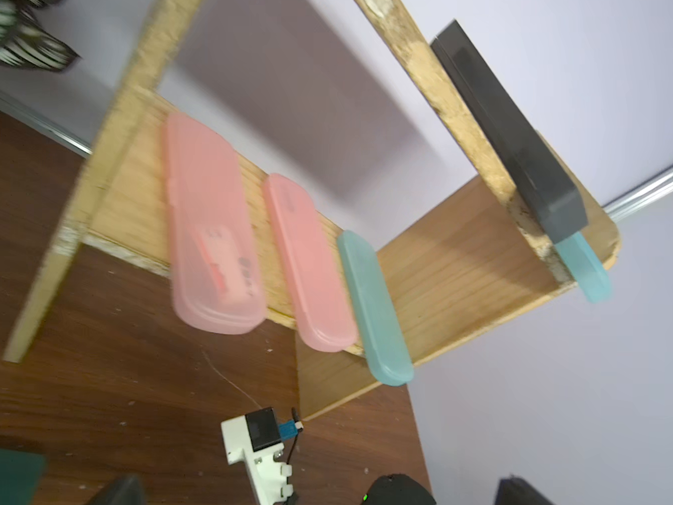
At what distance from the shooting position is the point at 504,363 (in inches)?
29.33

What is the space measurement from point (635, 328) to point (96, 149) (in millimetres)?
837

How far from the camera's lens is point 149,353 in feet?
1.388

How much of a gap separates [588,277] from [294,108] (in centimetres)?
43.9

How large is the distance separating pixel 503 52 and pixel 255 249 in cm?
46.1

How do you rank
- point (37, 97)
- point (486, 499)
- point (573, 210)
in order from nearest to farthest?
1. point (573, 210)
2. point (37, 97)
3. point (486, 499)

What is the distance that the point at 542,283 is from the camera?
1.188 ft

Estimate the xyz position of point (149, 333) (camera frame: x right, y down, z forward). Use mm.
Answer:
(-252, 103, 438)

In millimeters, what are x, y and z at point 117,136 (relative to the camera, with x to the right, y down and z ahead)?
(-117, -57, 185)

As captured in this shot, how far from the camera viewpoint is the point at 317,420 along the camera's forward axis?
1.878 ft

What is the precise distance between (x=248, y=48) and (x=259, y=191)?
20.8cm

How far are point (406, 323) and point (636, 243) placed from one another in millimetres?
559

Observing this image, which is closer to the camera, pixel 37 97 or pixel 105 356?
pixel 105 356

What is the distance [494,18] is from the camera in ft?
1.618

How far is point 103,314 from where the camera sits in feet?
1.341

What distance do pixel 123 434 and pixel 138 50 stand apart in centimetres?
36.4

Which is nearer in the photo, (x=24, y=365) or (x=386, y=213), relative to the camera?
(x=24, y=365)

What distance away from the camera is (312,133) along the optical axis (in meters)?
0.574

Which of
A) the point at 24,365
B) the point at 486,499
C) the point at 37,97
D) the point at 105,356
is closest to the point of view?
the point at 24,365

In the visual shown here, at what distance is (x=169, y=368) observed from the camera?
43.1 centimetres

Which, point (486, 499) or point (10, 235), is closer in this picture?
point (10, 235)

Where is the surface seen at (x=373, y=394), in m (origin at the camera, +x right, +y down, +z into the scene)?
(0.083, 0.305, 0.737)

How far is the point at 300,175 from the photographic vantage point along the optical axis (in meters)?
0.625
